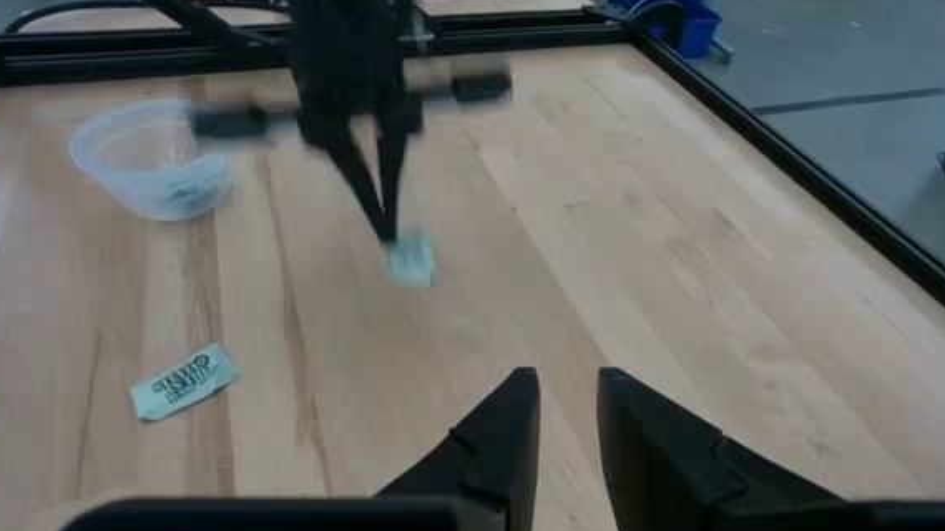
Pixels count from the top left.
To be level with the green-and-white Stevia packet located at (165, 394), the gripper must still advance 17 cm.
The arm's lateral step to align the jaws with the green-and-white Stevia packet located at (165, 394) is 21 cm left.
In the wrist camera image, the vertical offset of the green-and-white Stevia packet located at (165, 394) from the gripper's pointing line is 11 cm down.
